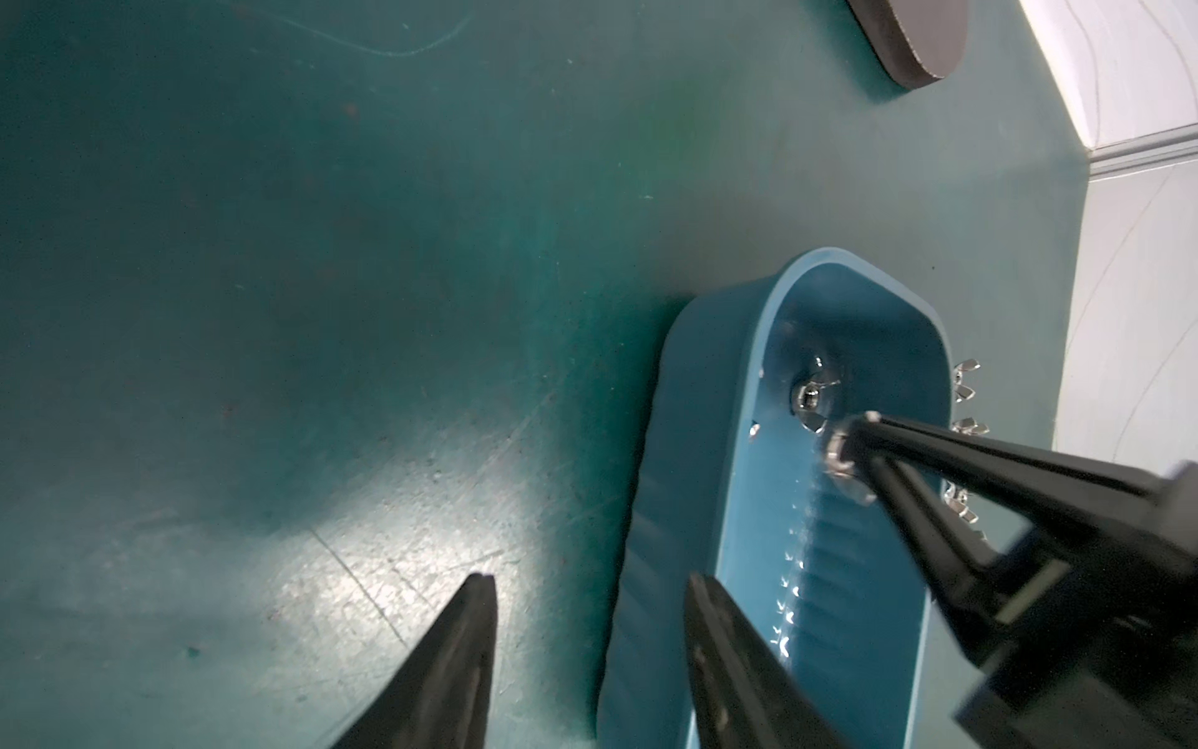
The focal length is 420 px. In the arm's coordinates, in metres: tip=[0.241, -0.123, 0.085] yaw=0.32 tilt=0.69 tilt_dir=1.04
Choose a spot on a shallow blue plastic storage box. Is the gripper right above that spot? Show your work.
Shallow blue plastic storage box: at (771, 518)
Spot straight below the gripper: (492, 501)
Gap right in the picture ≈ 0.164 m
Gap up in the picture ≈ -0.040 m
Picture right, in the arm's axes = (cos(yaw), sin(yaw)) = (cos(0.32), sin(0.32)) = (0.949, 0.315)
Picture up, in the arm's axes = (-sin(yaw), cos(yaw)) = (-0.315, 0.949)
Move = gap right × picture right + gap up × picture up = 0.164 × (0.949, 0.315) + (-0.040) × (-0.315, 0.949) = (0.168, 0.014) m
Target = tip + move = (0.241, -0.123) + (0.168, 0.014) = (0.409, -0.109) m
Distance to move = √(0.168² + 0.014²) = 0.169 m
Lined up (within 0.02 m)? 0.169 ≥ 0.02, so no
